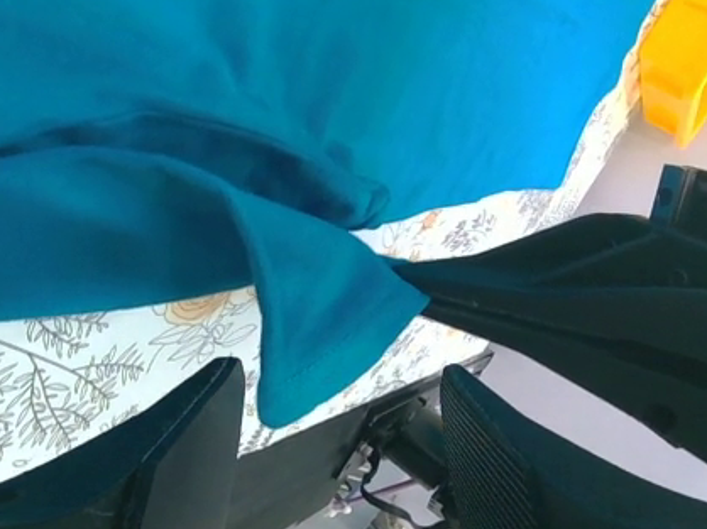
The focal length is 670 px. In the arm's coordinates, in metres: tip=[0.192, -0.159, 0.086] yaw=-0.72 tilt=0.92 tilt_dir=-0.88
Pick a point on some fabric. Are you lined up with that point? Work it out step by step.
Fabric: at (71, 78)
Going straight down, the gripper lands at: (291, 343)
Gap right in the picture ≈ 0.002 m
Gap up in the picture ≈ 0.046 m
Picture right, in the arm's axes = (cos(yaw), sin(yaw)) = (cos(-0.72), sin(-0.72)) = (0.752, -0.659)
Picture up, in the arm's axes = (-sin(yaw), cos(yaw)) = (0.659, 0.752)
Move = gap right × picture right + gap up × picture up = 0.002 × (0.752, -0.659) + 0.046 × (0.659, 0.752) = (0.032, 0.033) m
Goal = tip + move = (0.192, -0.159) + (0.032, 0.033) = (0.224, -0.126) m
Length of the move = √(0.032² + 0.033²) = 0.046 m
Lined up (within 0.02 m)? 0.046 ≥ 0.02, so no
